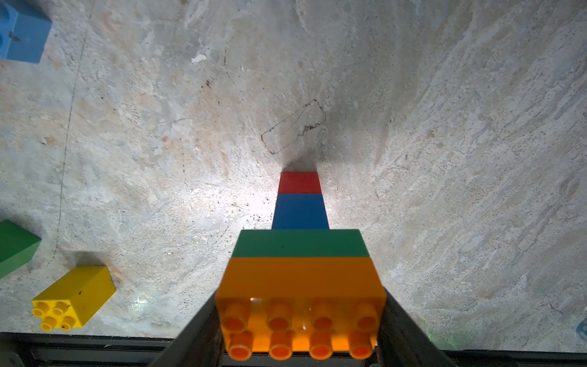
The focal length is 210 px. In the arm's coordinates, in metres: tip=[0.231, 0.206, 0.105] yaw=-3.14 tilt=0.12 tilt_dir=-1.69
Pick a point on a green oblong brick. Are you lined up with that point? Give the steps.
Green oblong brick: pixel (257, 242)
Where the gripper would land: (300, 298)
Error right in the image ~ -0.021 m
Error up in the image ~ 0.019 m
Image right, in the arm's axes = (cos(yaw), sin(yaw)) = (cos(-3.14), sin(-3.14)) = (-1.000, -0.002)
Image up, in the arm's axes = (-sin(yaw), cos(yaw)) = (0.002, -1.000)
Move = error right * image right + error up * image up = -0.021 * (-1.000, -0.002) + 0.019 * (0.002, -1.000) = (0.021, -0.019) m
New position = tip + move = (0.231, 0.206) + (0.021, -0.019) = (0.252, 0.187) m
Length of the move = sqrt(0.021**2 + (-0.019)**2) = 0.028 m
Lined up (within 0.02 m)? 0.028 >= 0.02, so no
